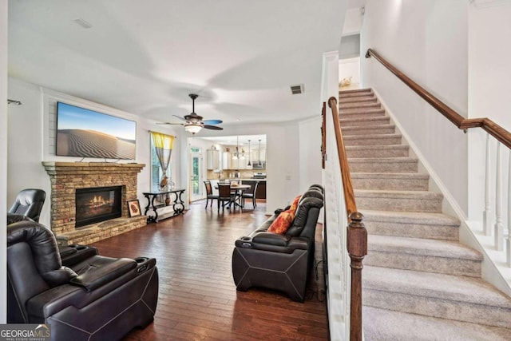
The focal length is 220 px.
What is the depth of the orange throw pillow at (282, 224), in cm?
261.1
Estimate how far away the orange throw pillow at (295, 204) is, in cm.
313.1
